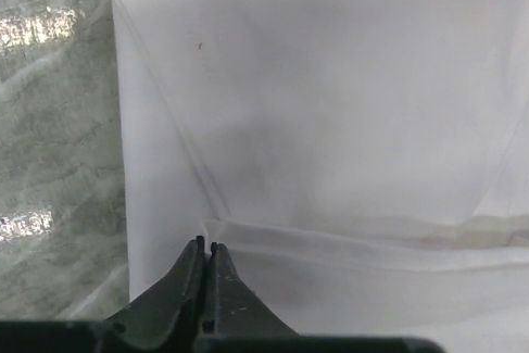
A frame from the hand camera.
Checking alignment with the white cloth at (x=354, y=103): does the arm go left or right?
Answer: Right
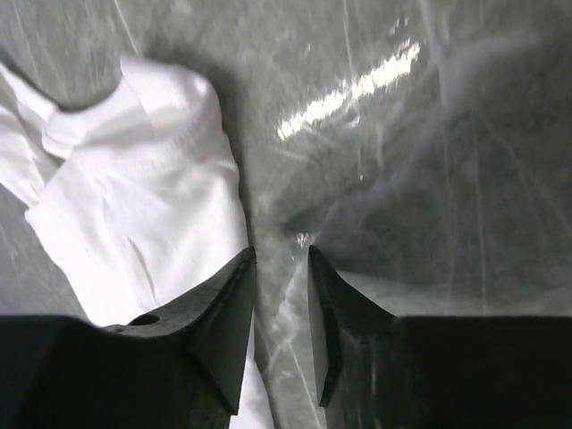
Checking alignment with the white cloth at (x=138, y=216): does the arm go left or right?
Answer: Left
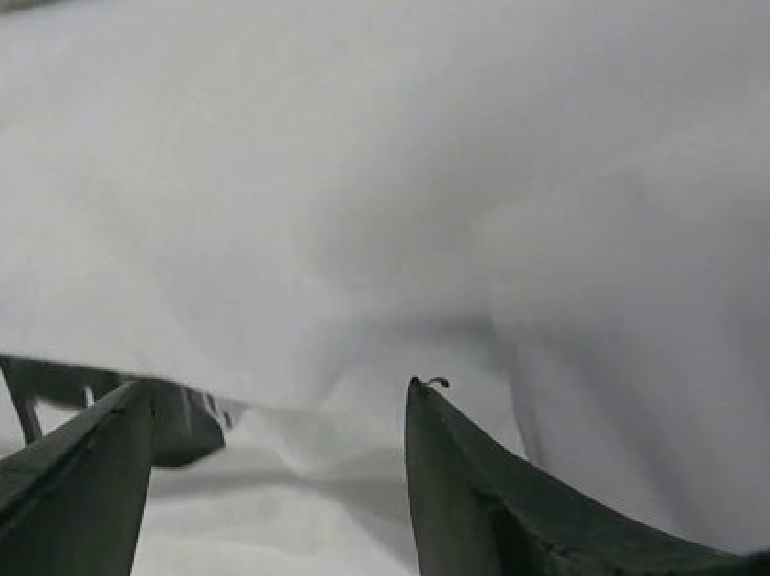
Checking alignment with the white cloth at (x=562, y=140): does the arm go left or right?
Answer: Right
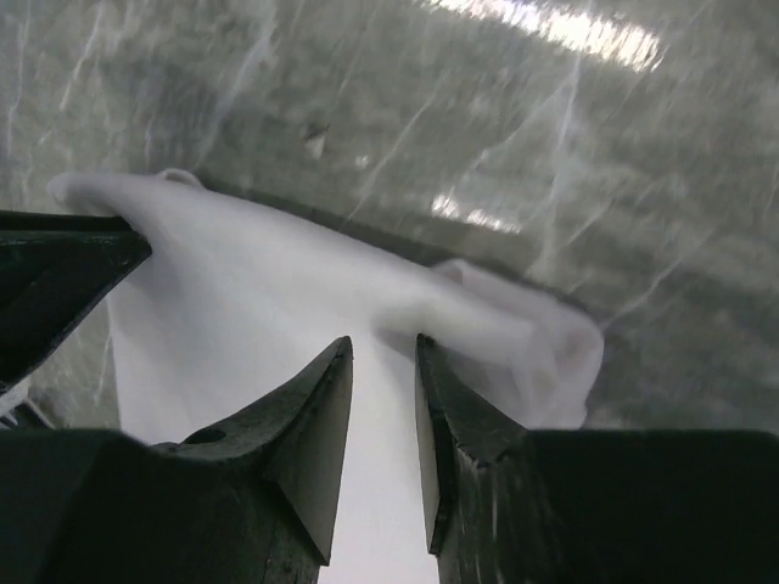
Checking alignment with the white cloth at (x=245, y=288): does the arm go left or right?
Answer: Left
